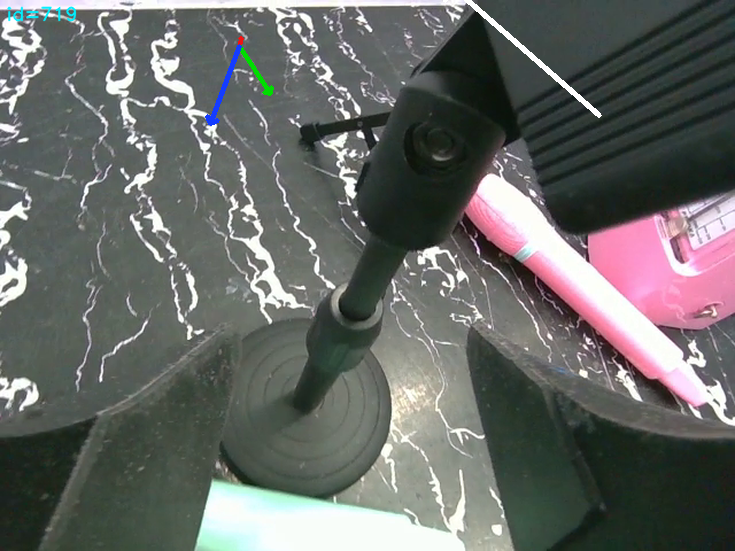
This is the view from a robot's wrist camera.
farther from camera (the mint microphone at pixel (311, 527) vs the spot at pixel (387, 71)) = the spot at pixel (387, 71)
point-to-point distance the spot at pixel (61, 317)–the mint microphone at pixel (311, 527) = 0.19 metres
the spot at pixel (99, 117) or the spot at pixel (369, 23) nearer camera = the spot at pixel (99, 117)
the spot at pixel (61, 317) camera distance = 0.27 metres
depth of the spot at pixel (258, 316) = 0.30 metres
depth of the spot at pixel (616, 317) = 0.34 metres
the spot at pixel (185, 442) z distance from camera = 0.10 metres
